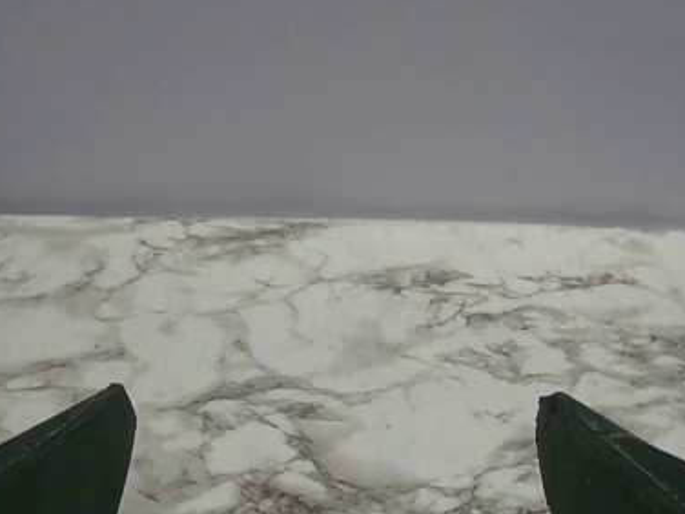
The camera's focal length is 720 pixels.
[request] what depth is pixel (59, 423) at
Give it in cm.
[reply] I'd estimate 12.0 cm.
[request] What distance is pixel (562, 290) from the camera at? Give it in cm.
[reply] 59.3 cm, roughly.
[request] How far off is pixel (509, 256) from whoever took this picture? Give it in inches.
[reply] Approximately 24.7 in.
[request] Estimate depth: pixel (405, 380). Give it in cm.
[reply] Its depth is about 51.6 cm.
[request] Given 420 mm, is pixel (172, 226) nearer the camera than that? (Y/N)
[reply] N.
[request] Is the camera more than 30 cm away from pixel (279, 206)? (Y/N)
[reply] Y.
